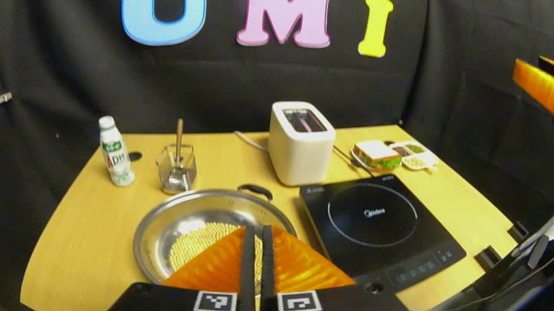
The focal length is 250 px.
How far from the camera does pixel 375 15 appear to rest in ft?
2.688

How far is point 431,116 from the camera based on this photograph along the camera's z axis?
110.6 centimetres

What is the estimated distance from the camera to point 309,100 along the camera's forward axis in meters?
1.000

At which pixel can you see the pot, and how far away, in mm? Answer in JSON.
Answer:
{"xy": [197, 220], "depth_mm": 463}

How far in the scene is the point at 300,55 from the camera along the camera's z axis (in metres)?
0.856

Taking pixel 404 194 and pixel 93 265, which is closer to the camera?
pixel 93 265

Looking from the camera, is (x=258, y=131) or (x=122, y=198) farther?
(x=258, y=131)

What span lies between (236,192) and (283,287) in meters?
0.405

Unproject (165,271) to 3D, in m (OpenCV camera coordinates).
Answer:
(-0.181, 0.236, 0.351)

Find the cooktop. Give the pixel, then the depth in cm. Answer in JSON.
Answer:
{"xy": [381, 217], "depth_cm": 46.0}

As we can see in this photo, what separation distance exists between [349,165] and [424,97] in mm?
754

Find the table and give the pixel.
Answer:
[74,264]

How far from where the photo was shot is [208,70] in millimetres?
790

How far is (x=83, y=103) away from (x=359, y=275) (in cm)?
99.1

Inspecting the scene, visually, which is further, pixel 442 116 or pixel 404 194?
pixel 442 116

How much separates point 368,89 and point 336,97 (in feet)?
0.582

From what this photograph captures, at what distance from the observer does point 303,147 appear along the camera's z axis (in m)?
0.565

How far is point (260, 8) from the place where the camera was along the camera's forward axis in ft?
2.286

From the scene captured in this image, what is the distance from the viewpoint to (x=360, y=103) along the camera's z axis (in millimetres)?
1093

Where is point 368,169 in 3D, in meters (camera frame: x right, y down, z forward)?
(0.266, 0.054, 0.689)
